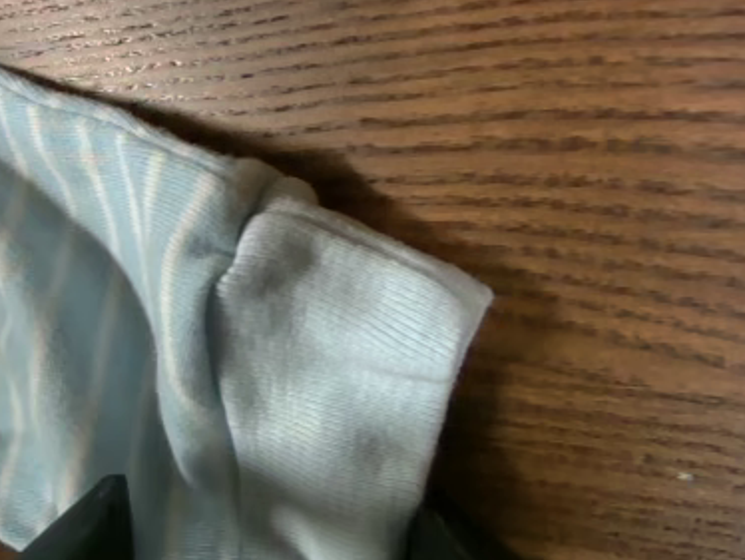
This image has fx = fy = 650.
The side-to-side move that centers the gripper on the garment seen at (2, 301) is 49 mm left.
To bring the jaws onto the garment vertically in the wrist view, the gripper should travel 19 mm up.
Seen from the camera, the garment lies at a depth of 114 mm.
